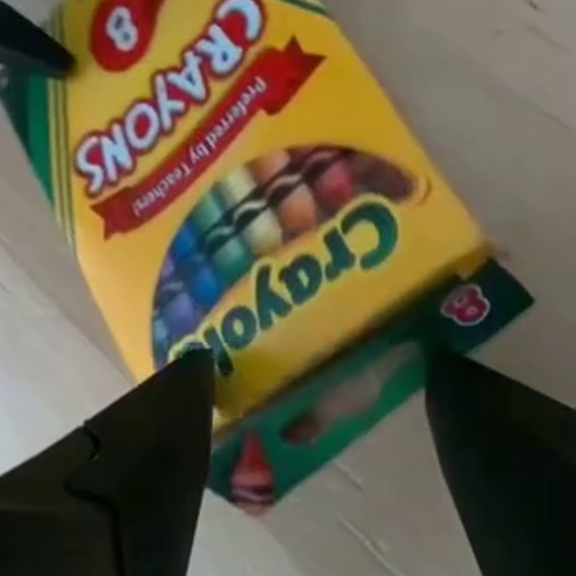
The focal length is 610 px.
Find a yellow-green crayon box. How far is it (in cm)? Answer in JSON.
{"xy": [279, 238], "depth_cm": 10.5}
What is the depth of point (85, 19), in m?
0.13
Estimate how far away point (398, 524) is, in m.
0.11
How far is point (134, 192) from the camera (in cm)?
12.0
